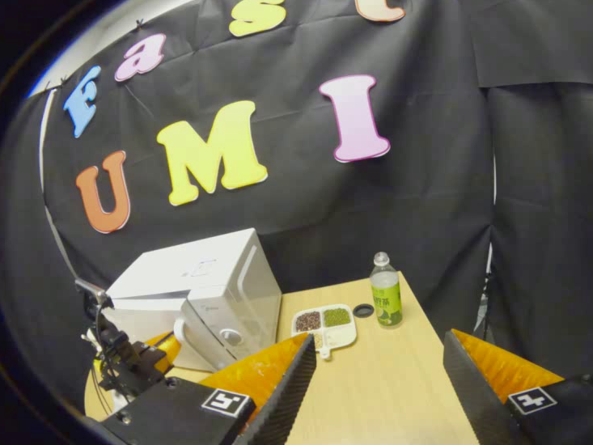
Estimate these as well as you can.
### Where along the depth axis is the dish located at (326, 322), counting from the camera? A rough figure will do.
61cm

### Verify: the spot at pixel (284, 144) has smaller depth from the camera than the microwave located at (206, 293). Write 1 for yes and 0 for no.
0

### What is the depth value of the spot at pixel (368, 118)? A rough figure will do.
69cm

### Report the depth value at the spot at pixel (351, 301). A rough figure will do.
68cm

